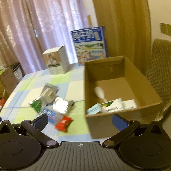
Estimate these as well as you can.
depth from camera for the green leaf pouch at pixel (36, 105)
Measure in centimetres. 43.1 cm or so.
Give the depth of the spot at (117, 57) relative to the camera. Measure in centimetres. It's 46.1 cm away.
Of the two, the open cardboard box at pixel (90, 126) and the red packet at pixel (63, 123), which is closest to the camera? It looks like the open cardboard box is nearer.
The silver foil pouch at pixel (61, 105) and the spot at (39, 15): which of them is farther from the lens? The spot at (39, 15), by depth.
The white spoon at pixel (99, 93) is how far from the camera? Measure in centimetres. Close to 44.5 cm.
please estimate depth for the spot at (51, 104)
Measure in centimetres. The camera is 46.7 cm from the spot at (51, 104).
